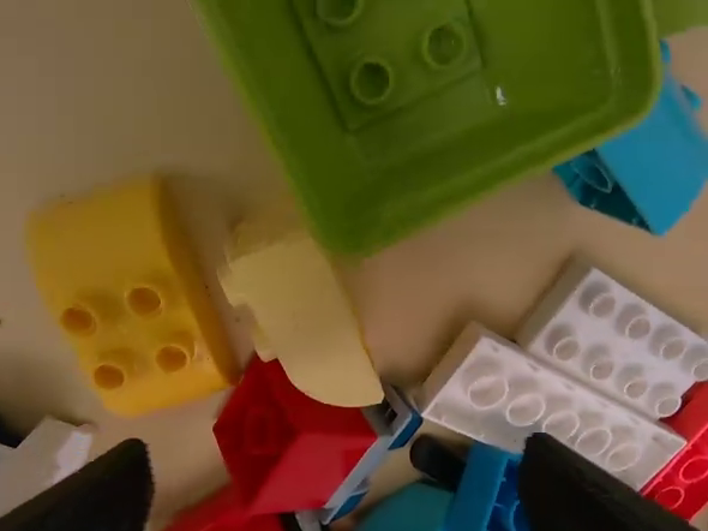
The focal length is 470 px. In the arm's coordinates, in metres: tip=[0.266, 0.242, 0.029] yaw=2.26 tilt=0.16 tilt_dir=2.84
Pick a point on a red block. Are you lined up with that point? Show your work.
Red block: pixel (276, 433)
Going straight down, the gripper lands at: (319, 376)
Error right in the image ~ -0.012 m
Error up in the image ~ -0.020 m
Image right, in the arm's axes = (cos(yaw), sin(yaw)) = (cos(2.26), sin(2.26)) = (-0.636, 0.772)
Image up, in the arm's axes = (-sin(yaw), cos(yaw)) = (-0.772, -0.636)
Move = error right * image right + error up * image up = -0.012 * (-0.636, 0.772) + (-0.020) * (-0.772, -0.636) = (0.023, 0.003) m
New position = tip + move = (0.266, 0.242) + (0.023, 0.003) = (0.289, 0.245) m
Distance to move = sqrt(0.023**2 + 0.003**2) = 0.023 m
Lined up (within 0.02 m)? 0.023 >= 0.02, so no
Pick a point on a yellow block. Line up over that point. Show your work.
Yellow block: pixel (132, 296)
Going straight down, the gripper lands at: (319, 376)
Error right in the image ~ -0.047 m
Error up in the image ~ 0.023 m
Image right, in the arm's axes = (cos(yaw), sin(yaw)) = (cos(2.26), sin(2.26)) = (-0.636, 0.772)
Image up, in the arm's axes = (-sin(yaw), cos(yaw)) = (-0.772, -0.636)
Move = error right * image right + error up * image up = -0.047 * (-0.636, 0.772) + 0.023 * (-0.772, -0.636) = (0.012, -0.051) m
New position = tip + move = (0.266, 0.242) + (0.012, -0.051) = (0.278, 0.191) m
Distance to move = sqrt(0.012**2 + (-0.051)**2) = 0.052 m
Lined up to begin with (within 0.02 m)? 0.052 >= 0.02, so no
